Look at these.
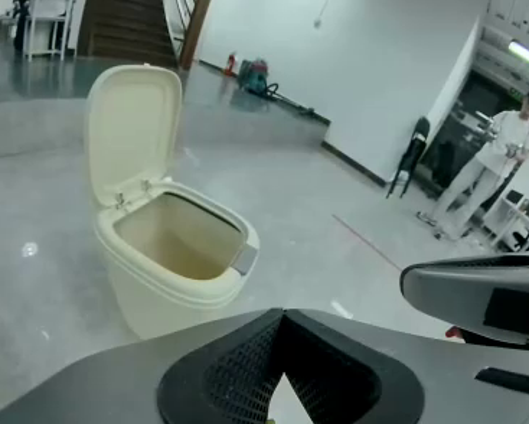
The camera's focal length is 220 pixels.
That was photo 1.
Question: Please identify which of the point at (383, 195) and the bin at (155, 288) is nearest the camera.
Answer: the bin at (155, 288)

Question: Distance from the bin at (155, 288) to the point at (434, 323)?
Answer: approx. 128.5 cm

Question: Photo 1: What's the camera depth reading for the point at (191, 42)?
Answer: approx. 244.7 cm

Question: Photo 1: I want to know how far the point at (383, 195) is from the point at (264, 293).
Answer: approx. 195.3 cm

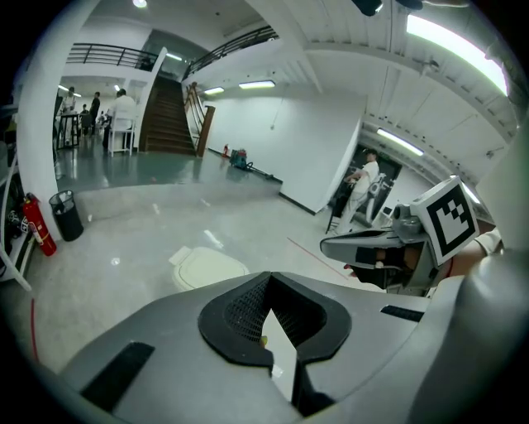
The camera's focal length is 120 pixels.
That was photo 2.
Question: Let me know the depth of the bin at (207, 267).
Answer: approx. 41.9 cm

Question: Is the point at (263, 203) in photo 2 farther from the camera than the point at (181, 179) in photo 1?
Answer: yep

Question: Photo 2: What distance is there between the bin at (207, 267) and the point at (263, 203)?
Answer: approx. 189.5 cm

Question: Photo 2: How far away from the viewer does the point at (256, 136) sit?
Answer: approx. 318.7 cm

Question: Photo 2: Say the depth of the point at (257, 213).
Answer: approx. 184.0 cm

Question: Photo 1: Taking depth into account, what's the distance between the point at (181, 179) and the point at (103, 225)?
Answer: approx. 87.0 cm

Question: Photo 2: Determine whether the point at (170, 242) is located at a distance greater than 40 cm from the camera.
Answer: yep

